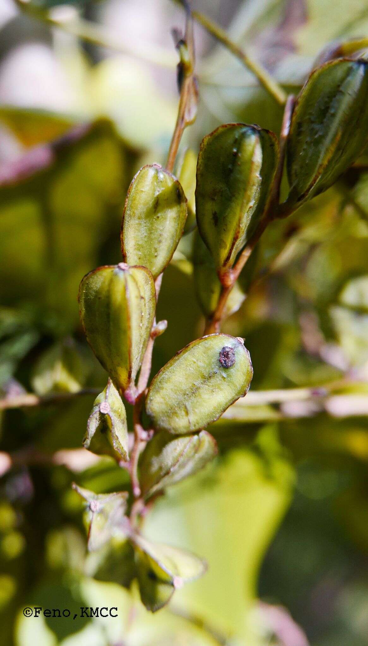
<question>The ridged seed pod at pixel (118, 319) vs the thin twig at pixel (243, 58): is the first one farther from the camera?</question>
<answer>no</answer>
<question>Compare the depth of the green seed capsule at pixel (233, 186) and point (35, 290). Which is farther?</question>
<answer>The farther one is point (35, 290).</answer>
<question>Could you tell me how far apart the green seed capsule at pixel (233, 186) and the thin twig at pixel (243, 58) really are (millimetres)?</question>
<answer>Straight line: 49mm.</answer>
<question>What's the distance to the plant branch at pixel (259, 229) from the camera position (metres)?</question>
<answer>I'd estimate 0.115m.</answer>
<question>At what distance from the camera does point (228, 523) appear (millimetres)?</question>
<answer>The depth is 187mm.</answer>
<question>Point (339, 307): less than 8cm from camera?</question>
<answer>no</answer>
